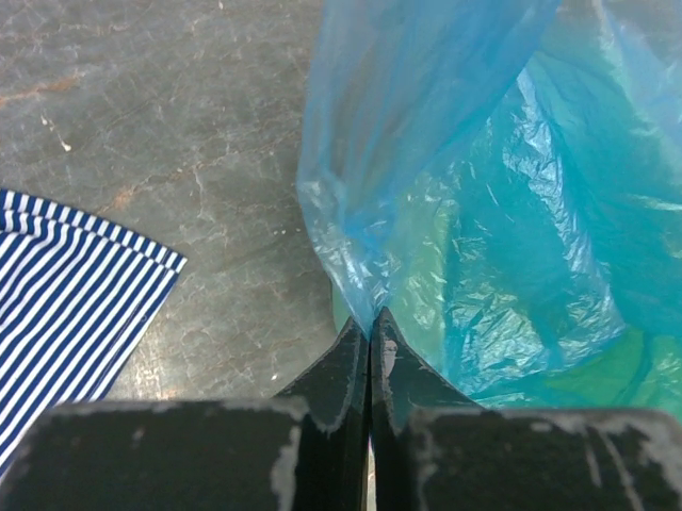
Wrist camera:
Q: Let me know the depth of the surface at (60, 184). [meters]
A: 0.384
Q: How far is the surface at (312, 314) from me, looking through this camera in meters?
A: 0.434
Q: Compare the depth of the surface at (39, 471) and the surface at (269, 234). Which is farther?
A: surface at (269, 234)
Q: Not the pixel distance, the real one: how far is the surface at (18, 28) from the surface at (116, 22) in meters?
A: 0.069
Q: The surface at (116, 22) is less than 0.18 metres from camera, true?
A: No
